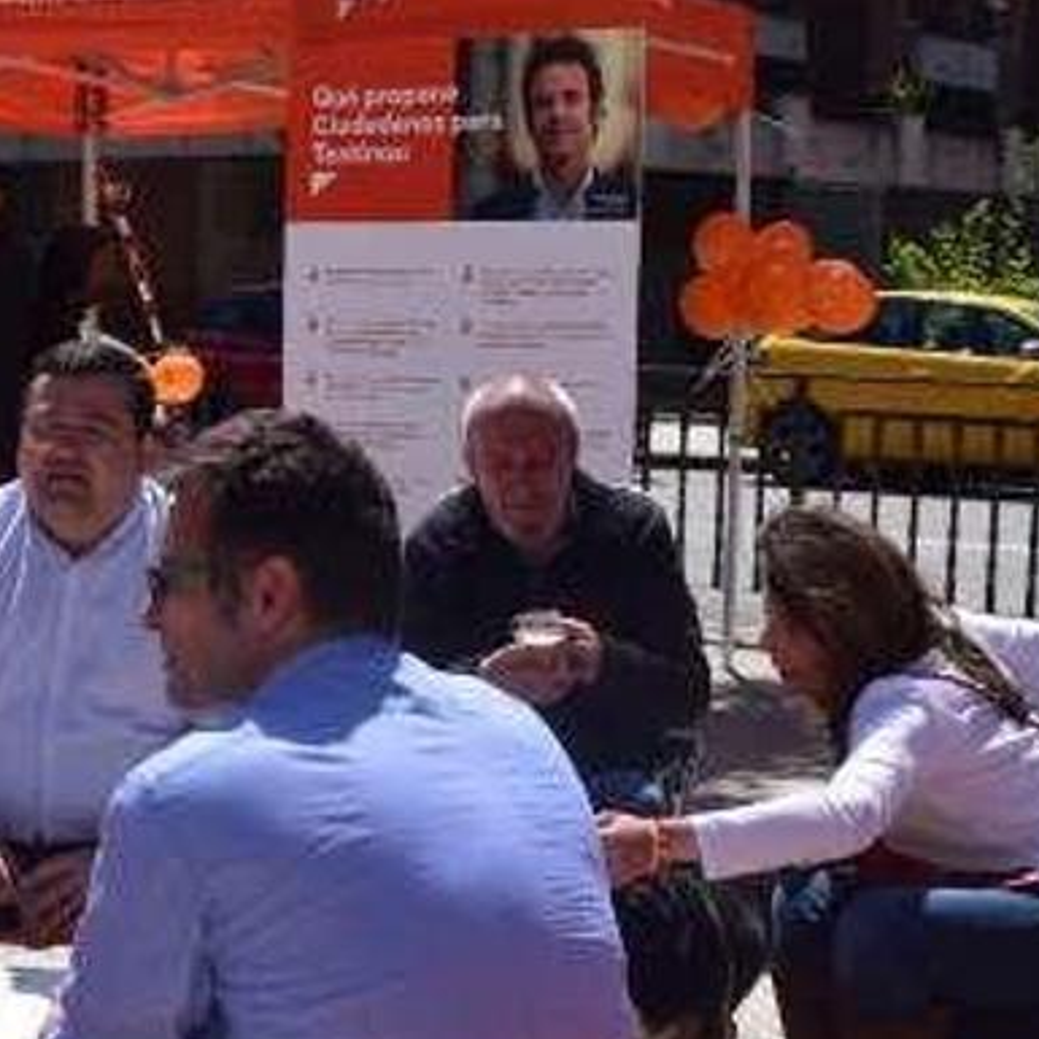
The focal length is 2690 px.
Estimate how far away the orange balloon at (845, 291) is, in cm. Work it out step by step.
Edges: (838, 258), (838, 336)
Actual span ~ 26.5 cm
Span in the image = 336 - 258 = 78 px
Distance from the camera = focal length * actual span / span in the image = 2690 * 26.5 / 78 = 913.9 cm
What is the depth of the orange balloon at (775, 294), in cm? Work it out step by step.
Edges: (779, 262), (780, 335)
Actual span ~ 24.4 cm
Span in the image = sqrt((780 - 779)**2 + (335 - 262)**2) = 73 px
Distance from the camera = focal length * actual span / span in the image = 2690 * 24.4 / 73 = 899.1 cm
